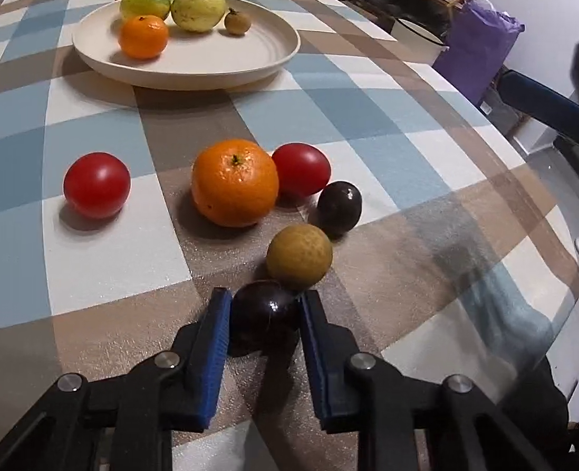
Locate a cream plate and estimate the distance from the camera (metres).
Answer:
(222, 61), 0.241 metres

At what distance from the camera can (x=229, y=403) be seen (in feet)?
0.379

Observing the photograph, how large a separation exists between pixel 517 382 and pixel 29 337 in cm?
26.5

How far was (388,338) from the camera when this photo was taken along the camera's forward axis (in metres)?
0.150

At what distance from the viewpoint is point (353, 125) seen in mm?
239

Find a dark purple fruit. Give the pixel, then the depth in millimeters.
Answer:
[264, 314], 117 millimeters

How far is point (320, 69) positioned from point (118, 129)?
19.6 cm

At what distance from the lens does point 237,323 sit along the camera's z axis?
119 millimetres

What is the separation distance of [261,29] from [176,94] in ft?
0.475

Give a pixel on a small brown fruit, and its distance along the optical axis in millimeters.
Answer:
(236,21), 263 millimeters

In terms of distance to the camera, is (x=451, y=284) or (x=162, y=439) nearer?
(x=162, y=439)

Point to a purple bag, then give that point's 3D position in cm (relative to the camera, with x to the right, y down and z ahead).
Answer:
(480, 43), at (85.3, -80.6, 104.4)

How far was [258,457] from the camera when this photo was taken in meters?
0.106

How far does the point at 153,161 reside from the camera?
17.0cm

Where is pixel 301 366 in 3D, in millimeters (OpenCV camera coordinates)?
(6, 56, 132)

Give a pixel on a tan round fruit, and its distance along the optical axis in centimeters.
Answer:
[299, 256], 13.4 centimeters

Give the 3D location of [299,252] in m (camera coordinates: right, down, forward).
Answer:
(0.004, 0.007, 0.134)

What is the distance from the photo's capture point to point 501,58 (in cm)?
106.3

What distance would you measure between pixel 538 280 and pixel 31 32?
56.5 cm

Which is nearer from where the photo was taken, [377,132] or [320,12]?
[377,132]

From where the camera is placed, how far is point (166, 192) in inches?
6.36

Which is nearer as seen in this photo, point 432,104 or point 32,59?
point 32,59
